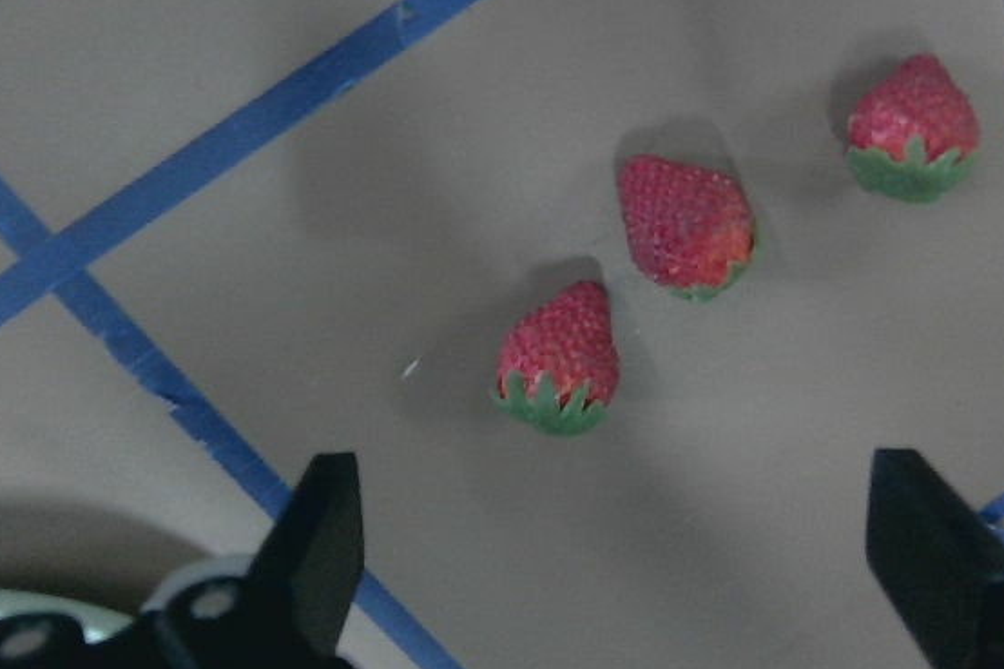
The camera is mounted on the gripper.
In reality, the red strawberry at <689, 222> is 3.2cm wide.
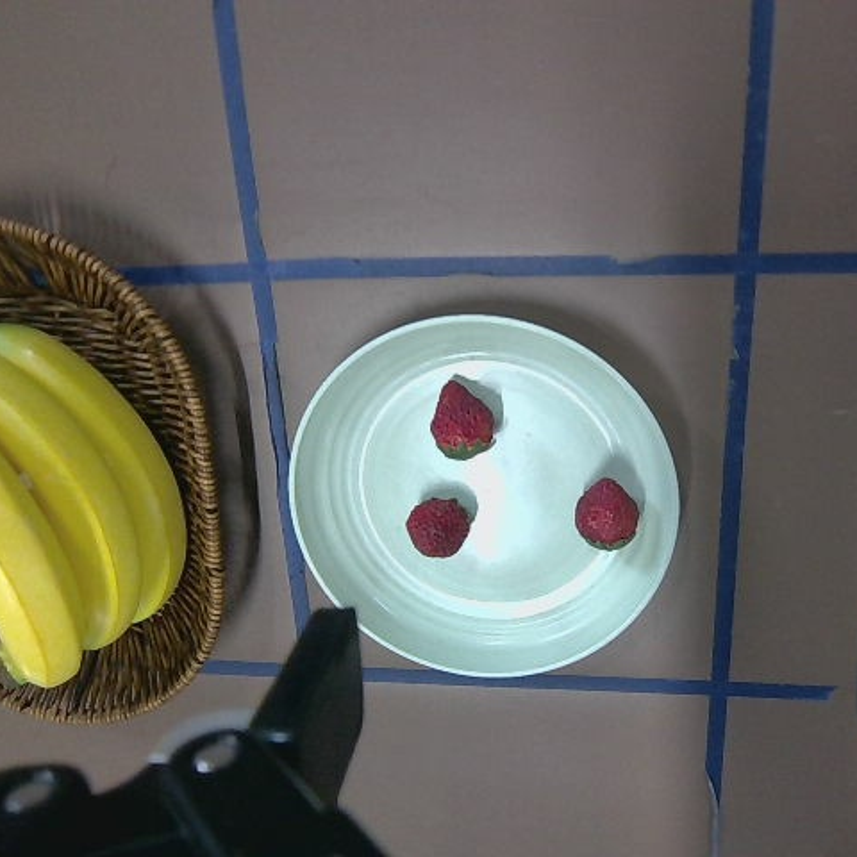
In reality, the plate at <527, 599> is 19.6cm wide.
